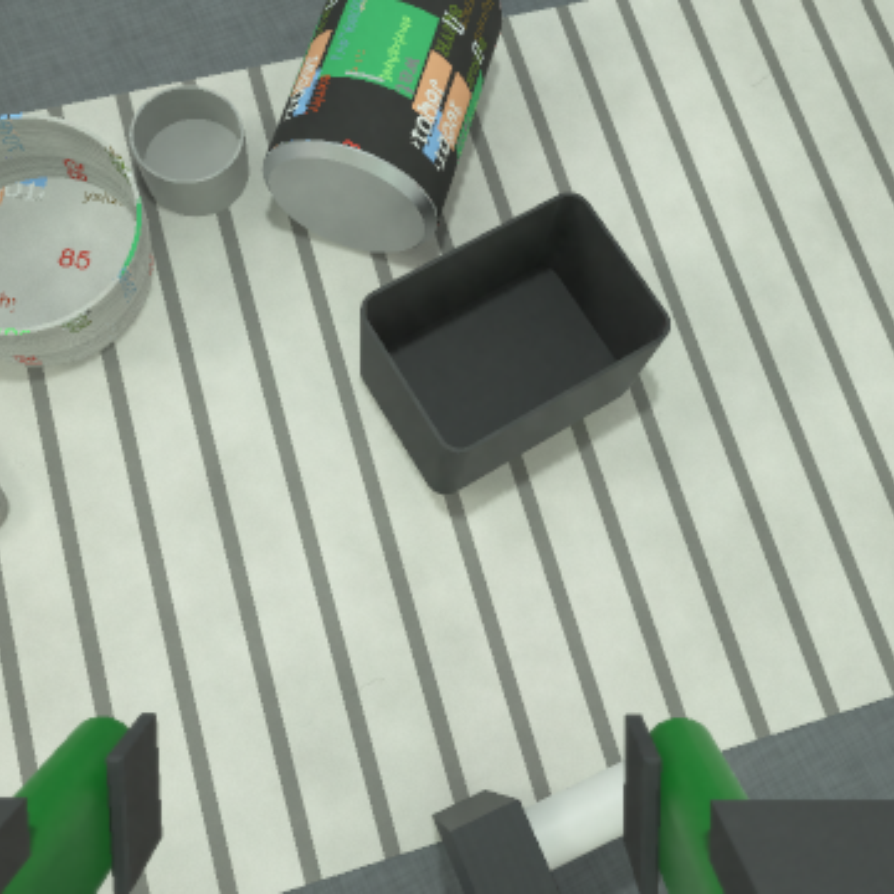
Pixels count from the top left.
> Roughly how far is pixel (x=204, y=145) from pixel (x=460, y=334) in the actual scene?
Approx. 0.14 m.
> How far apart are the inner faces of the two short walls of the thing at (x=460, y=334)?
Approx. 0.10 m.
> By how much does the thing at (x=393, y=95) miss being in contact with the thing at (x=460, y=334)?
Approx. 0.02 m.
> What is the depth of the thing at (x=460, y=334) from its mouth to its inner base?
Approx. 0.06 m.
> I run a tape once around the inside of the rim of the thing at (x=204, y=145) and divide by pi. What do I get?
Approx. 0.04 m.
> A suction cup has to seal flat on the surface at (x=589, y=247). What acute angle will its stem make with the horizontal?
Approx. 0 deg.
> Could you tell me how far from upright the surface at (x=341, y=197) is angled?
Approx. 0 deg.
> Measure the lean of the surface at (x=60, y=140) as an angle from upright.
Approx. 3 deg.
